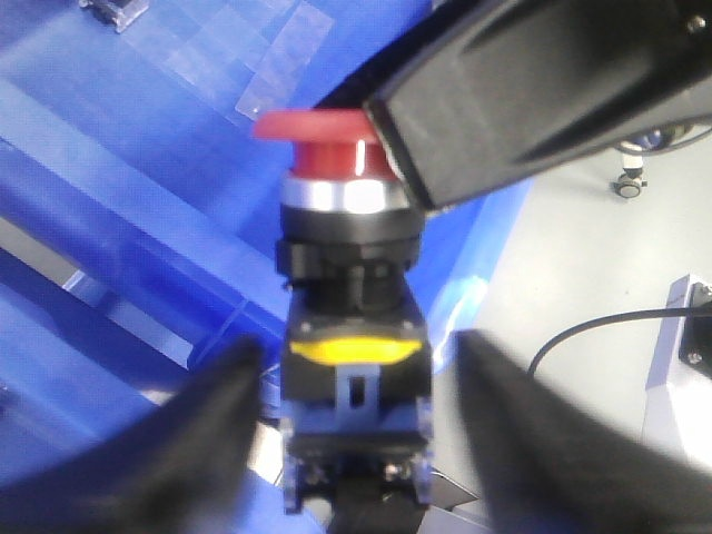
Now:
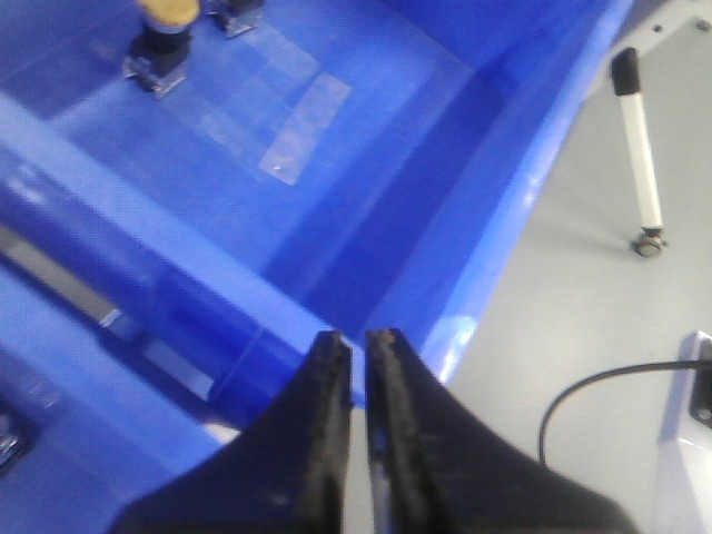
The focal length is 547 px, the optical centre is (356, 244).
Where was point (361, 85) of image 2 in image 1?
[344, 16]
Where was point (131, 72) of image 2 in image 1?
[87, 1]
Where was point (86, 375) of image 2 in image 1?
[40, 363]
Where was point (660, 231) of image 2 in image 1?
[640, 172]
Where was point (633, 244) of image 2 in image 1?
[614, 185]
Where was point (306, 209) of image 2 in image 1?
[288, 156]
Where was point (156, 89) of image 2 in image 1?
[116, 21]
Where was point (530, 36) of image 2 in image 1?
out of view
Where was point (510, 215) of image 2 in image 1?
hidden
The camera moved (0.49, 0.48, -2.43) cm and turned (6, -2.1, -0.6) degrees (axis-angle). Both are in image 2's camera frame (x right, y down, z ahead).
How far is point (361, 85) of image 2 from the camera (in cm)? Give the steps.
In image 1: (344, 16)
Lens distortion: small
Without the rotation = (344, 16) rotated by (-6, 2.1, 0.6) degrees = (366, 81)
Parallax in x = 366 - 361 = 5 px, too small to triangulate
Depth by eye ≈ 46.7 cm
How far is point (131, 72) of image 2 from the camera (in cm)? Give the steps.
In image 1: (87, 1)
Lens distortion: small
Without the rotation = (87, 1) rotated by (-6, 2.1, 0.6) degrees = (123, 68)
Parallax in x = 123 - 131 = -8 px, too small to triangulate
Depth by eye ≈ 36.7 cm
